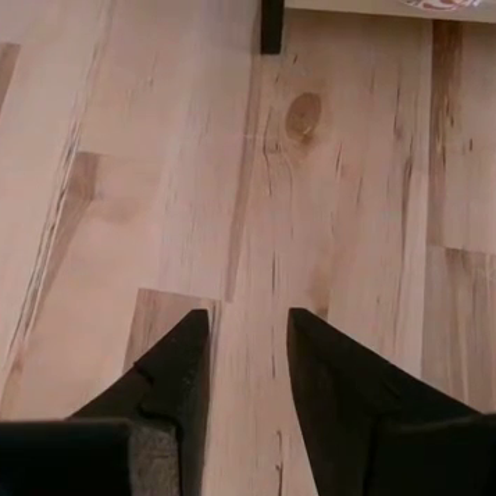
fingertips to the black frame leg at (x=274, y=35) along approach axis (cm): 16.9
the black frame leg at (x=274, y=35) vertical misalignment, end effector frame (cm; count down as positive): -8.0
lateral gap to the black frame leg at (x=274, y=35) (cm; positive means left): -2.4
